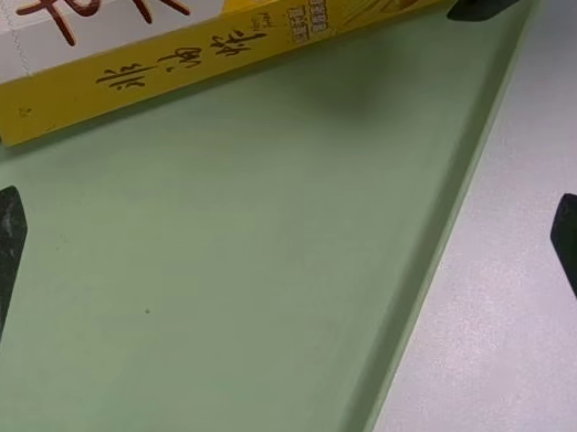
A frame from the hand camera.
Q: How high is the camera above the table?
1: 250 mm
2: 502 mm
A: 1
